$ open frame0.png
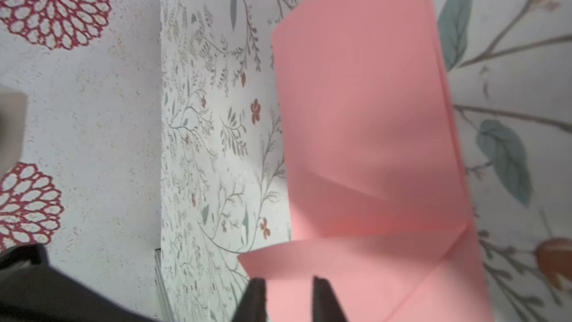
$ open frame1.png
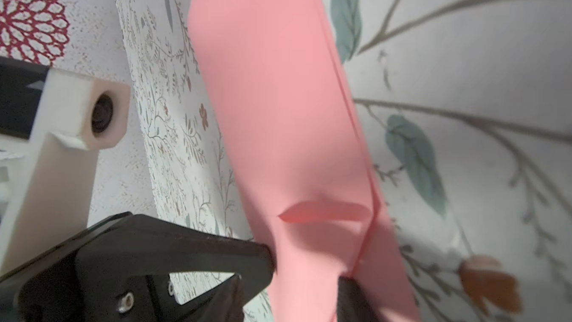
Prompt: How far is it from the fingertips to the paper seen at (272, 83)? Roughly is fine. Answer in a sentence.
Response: That's about 7 centimeters.

